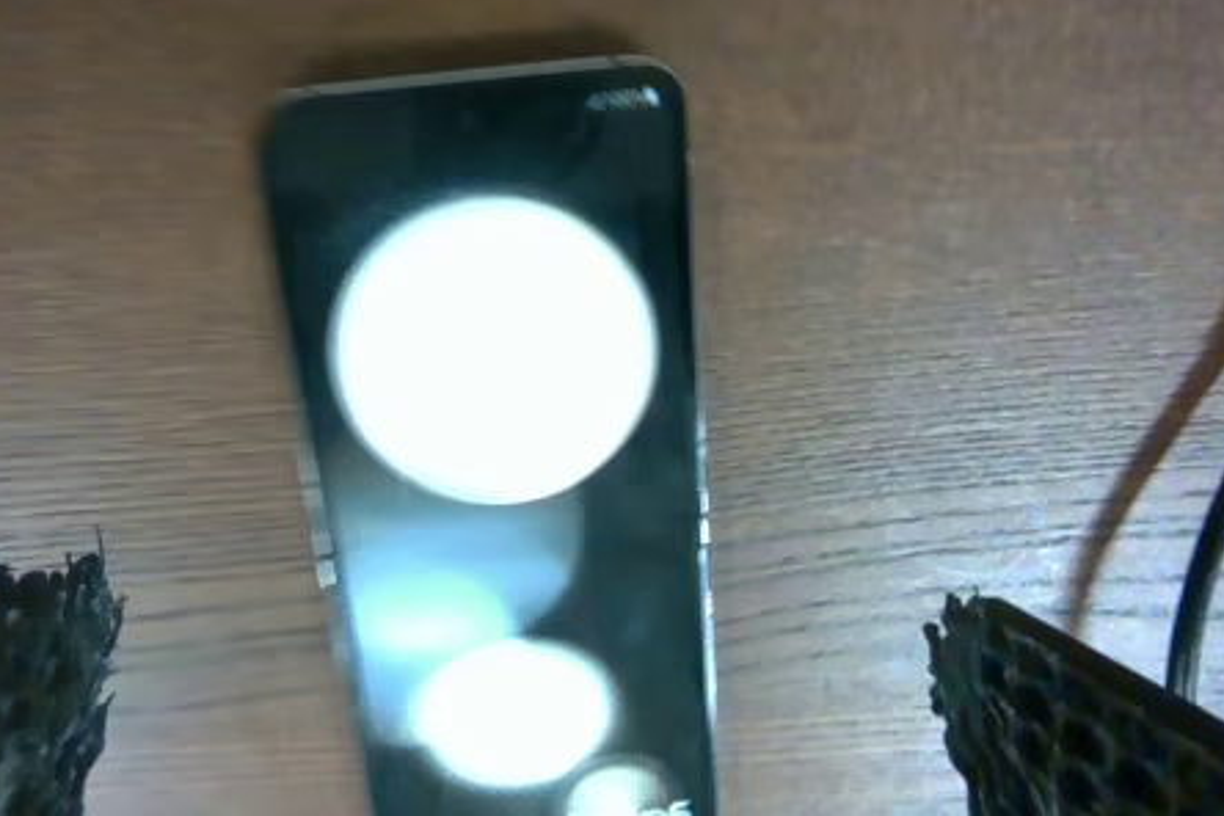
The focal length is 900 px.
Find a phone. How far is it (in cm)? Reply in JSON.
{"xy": [475, 191], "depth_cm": 14.9}
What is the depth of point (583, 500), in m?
0.17
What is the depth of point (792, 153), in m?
0.16
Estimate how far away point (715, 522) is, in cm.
17.4
